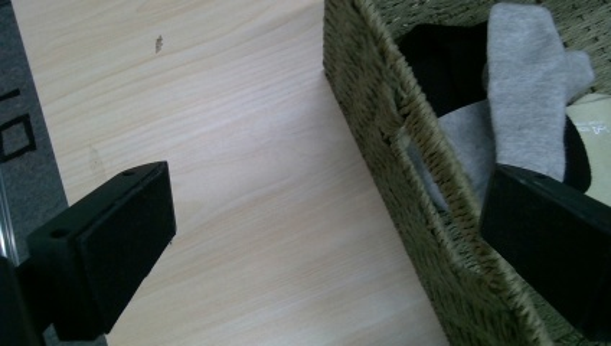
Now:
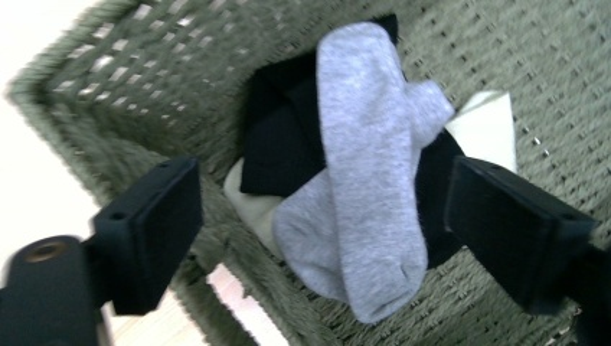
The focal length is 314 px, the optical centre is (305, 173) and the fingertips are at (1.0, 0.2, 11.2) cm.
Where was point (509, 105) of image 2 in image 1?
out of view
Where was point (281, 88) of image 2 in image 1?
[440, 41]
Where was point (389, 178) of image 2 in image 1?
[548, 101]
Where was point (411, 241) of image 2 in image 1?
[558, 154]
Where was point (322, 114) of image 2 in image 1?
[490, 52]
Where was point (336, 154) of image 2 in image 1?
[499, 81]
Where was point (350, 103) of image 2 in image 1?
[515, 49]
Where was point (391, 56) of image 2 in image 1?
[553, 24]
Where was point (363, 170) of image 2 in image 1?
[522, 95]
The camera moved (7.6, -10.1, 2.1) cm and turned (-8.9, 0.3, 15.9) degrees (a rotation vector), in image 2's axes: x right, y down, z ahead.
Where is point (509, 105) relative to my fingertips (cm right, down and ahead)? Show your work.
Match in image 1: out of view, so can't triangulate
Depth by eye ~ 18.9 cm
Right of the camera = (x - centre x) * depth / focal length = (509 - 305) * 18.9 / 314 = 12.3 cm
Down from the camera = (y - centre y) * depth / focal length = (105 - 173) * 18.9 / 314 = -4.1 cm
From the fingertips = (right, down, depth) - fingertips = (12.3, -4.1, 18.9) - (1.0, 0.2, 11.2) = (11.3, -4.3, 7.7) cm
Between the fingers? no
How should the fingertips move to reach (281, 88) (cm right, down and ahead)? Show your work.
Match in image 1: (440, 41)
Lens distortion: small
Corrected for the turn = (440, 41) rotated by (8.9, -0.3, -15.9) degrees = (398, -56)
Disparity in y = -56 - 88 = -144 px
Pixels from centre = -56 - 173 = -229 px
Depth = (focal length * move down - pixels from centre * move ahead) / disparity = (314 * (-10.1) - (-229) * 2.1) / (-144) = (-3171.4 - (-480.9)) / (-144) = -2690.5 / (-144) = 18.7 cm
Right of the camera = (x - centre x) * depth / focal length = (281 - 305) * 18.7 / 314 = -1.4 cm
Down from the camera = (y - centre y) * depth / focal length = (88 - 173) * 18.7 / 314 = -5.1 cm
From the fingertips = (right, down, depth) - fingertips = (-1.4, -5.1, 18.7) - (1.0, 0.2, 11.2) = (-2.4, -5.3, 7.5) cm
Between the fingers? no
